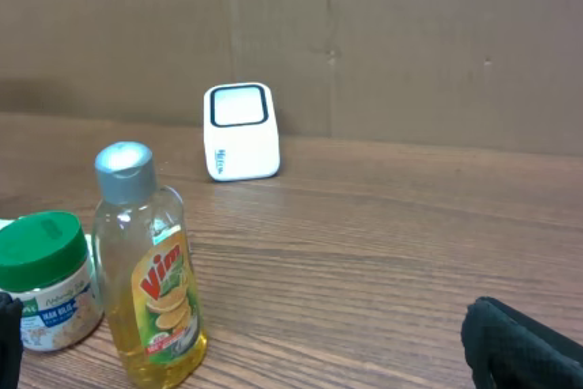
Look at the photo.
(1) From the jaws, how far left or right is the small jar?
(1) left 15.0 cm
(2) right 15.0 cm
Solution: 1
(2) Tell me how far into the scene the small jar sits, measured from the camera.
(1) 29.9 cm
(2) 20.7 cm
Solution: 1
